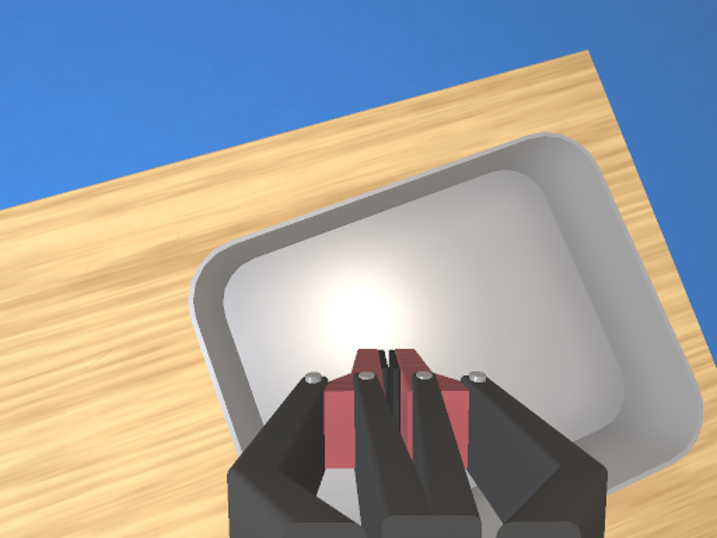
fingertip-to-bin at pixel (467, 297) displacement:
8.4 cm to the right; 0.0 cm up; 18.1 cm forward.
lateral move to align with the spot at pixel (507, 301):
12.0 cm to the right.
fingertip-to-spot at pixel (202, 419) distance:
22.4 cm.
pre-approach TCP alignment for the spot at pixel (448, 100):
7.3 cm to the right; 18.0 cm up.
